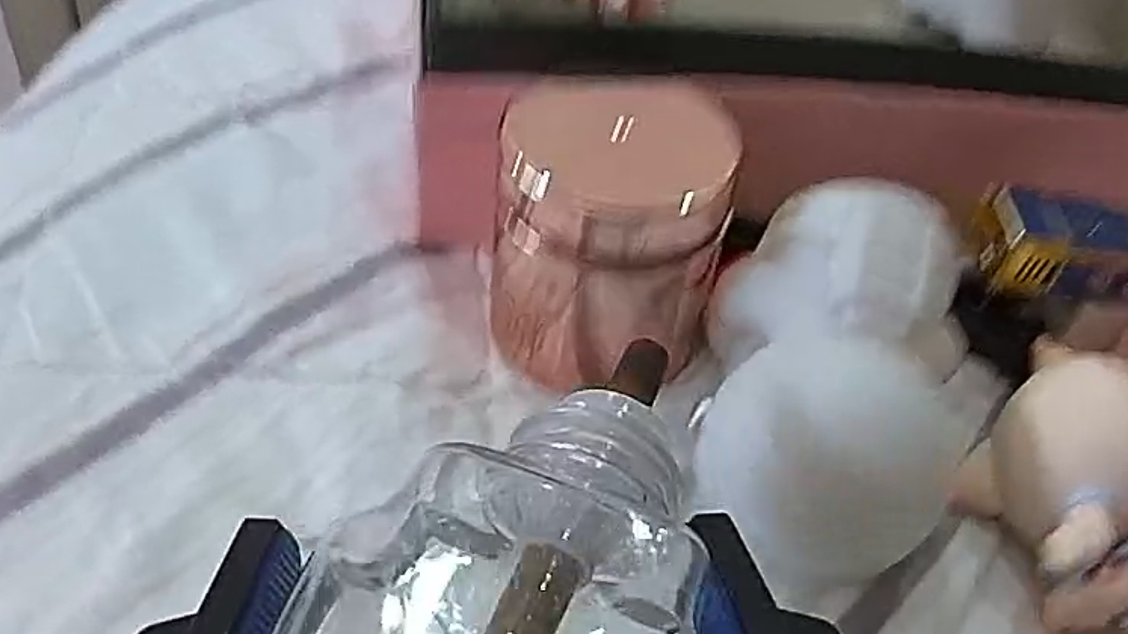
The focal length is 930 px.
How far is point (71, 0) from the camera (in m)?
1.129
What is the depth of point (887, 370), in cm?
14.6
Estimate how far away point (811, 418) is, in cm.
14.2
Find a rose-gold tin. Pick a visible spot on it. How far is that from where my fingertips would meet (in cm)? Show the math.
Where the fingertips would meet: at (474, 543), depth ≈ 13.1 cm
Rose-gold tin: at (612, 175), depth ≈ 16.1 cm
Forward = object depth − fingertip depth = 16.1 − 13.1 = 3.0 cm
Right of the fingertips ≈ 2.4 cm
Down from the fingertips ≈ -5.7 cm
Total distance = √(forward² + right² + down²) = √(3.0² + 2.4² + (-5.7)²) = 6.9 cm
